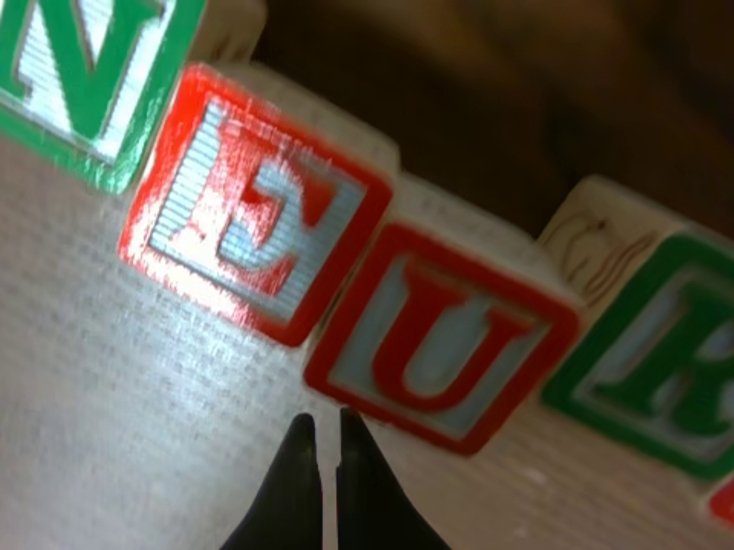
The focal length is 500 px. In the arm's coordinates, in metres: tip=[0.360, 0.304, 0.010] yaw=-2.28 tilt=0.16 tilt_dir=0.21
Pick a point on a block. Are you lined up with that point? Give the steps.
Block: pixel (679, 376)
Going straight down, the gripper lands at: (322, 401)
Gap right in the image ≈ 0.051 m
Gap up in the image ≈ 0.030 m
Image right, in the arm's axes = (cos(yaw), sin(yaw)) = (cos(-2.28), sin(-2.28)) = (-0.651, -0.759)
Image up, in the arm's axes = (-sin(yaw), cos(yaw)) = (0.759, -0.651)
Move = gap right × image right + gap up × image up = 0.051 × (-0.651, -0.759) + 0.030 × (0.759, -0.651) = (-0.010, -0.058) m
New position = tip + move = (0.360, 0.304) + (-0.010, -0.058) = (0.350, 0.246) m
Length of the move = √((-0.010)² + (-0.058)²) = 0.059 m
Lined up (within 0.02 m)? 0.059 ≥ 0.02, so no
